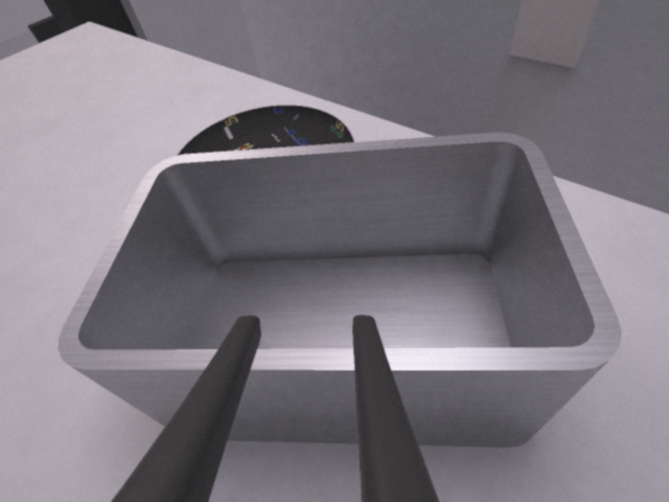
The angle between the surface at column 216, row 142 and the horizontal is 31 deg.
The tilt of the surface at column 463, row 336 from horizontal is 0 deg.
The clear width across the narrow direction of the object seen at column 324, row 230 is 5 inches.
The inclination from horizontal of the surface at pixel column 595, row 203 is 0 deg.
